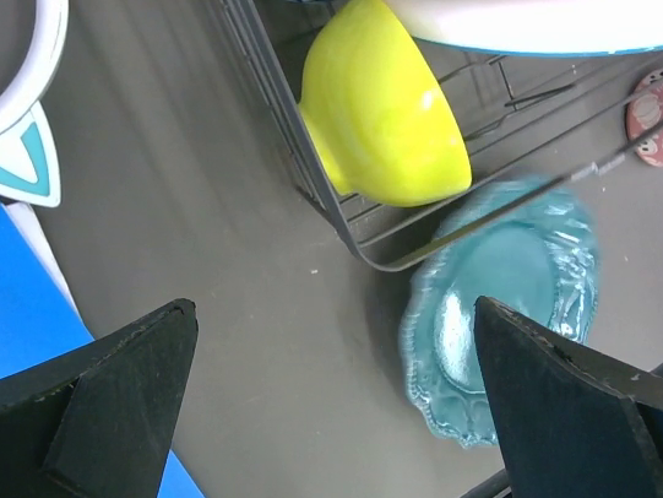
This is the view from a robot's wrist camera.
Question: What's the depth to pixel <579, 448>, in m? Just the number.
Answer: 0.082

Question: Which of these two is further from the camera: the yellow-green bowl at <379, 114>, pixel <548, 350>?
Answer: yellow-green bowl at <379, 114>

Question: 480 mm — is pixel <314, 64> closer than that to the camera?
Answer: Yes.

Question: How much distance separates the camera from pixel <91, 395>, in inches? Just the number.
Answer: 3.5

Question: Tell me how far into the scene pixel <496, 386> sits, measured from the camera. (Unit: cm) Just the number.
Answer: 12.6

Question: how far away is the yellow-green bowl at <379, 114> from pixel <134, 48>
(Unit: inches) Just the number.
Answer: 6.2

